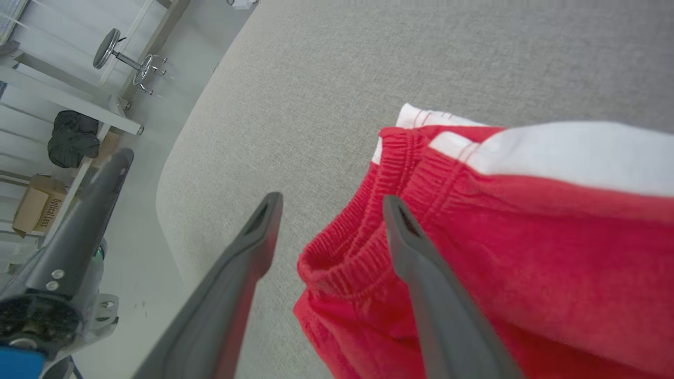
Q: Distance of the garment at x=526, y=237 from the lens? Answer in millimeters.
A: 101 mm
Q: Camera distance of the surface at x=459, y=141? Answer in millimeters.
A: 115 mm
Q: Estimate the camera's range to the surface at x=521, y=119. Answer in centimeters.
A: 14.6 cm
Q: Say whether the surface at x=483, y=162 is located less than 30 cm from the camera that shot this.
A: yep
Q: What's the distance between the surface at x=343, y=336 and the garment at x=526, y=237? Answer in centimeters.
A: 9.3 cm
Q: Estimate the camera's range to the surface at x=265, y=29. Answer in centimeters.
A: 37.2 cm
